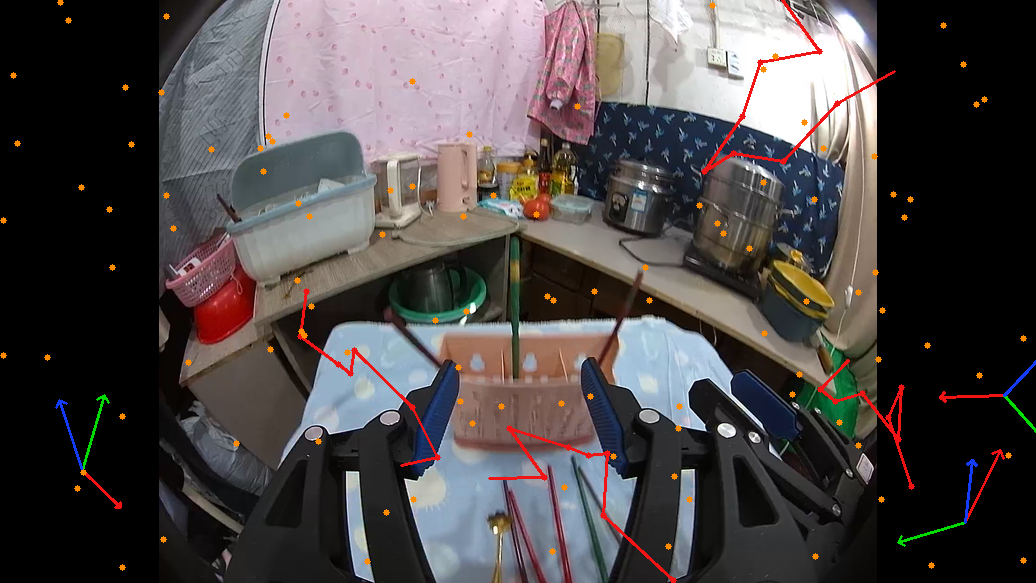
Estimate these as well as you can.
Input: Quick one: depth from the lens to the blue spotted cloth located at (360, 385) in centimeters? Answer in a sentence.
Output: The camera sees the blue spotted cloth located at (360, 385) at a depth of 35.8 cm.
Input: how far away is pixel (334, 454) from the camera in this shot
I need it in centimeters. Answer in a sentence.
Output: Seen from the camera, pixel (334, 454) lies at a depth of 6.0 cm.
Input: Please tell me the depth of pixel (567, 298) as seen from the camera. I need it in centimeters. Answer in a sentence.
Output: Measured from the camera, pixel (567, 298) is 100.0 cm away.
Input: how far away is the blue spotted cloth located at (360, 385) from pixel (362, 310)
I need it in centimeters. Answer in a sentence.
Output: From pixel (362, 310) to the blue spotted cloth located at (360, 385) it is 64.6 cm.
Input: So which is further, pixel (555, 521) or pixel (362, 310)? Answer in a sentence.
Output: Between pixel (555, 521) and pixel (362, 310), the more distant from the lens is pixel (362, 310).
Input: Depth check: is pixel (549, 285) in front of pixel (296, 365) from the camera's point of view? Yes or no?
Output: no
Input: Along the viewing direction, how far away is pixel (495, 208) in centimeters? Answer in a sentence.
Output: The distance from the camera to pixel (495, 208) is 96.6 cm.
